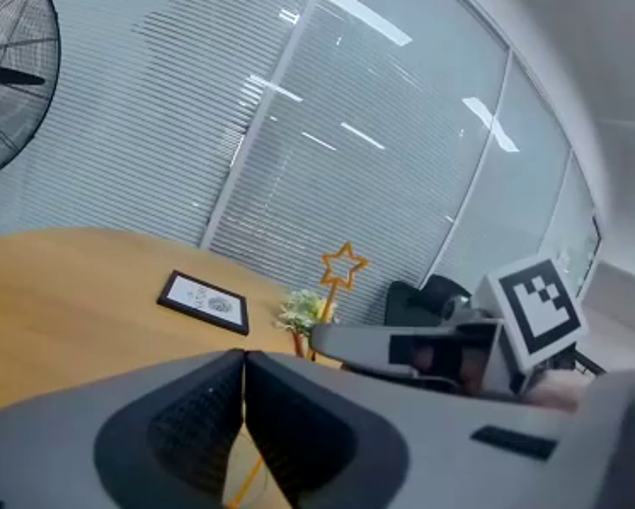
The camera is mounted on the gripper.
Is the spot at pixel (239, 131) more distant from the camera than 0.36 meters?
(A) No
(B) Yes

B

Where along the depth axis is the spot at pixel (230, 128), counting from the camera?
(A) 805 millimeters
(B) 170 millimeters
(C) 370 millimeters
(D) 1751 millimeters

A

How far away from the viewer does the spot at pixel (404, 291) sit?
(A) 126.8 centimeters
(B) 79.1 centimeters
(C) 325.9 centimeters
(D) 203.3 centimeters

A

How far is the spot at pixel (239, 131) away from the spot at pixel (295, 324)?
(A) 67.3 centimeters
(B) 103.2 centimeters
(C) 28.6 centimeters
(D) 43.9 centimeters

A

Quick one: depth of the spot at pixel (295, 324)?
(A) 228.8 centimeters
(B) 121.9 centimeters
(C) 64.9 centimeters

C

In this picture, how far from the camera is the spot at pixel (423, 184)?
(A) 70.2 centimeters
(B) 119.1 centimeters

B

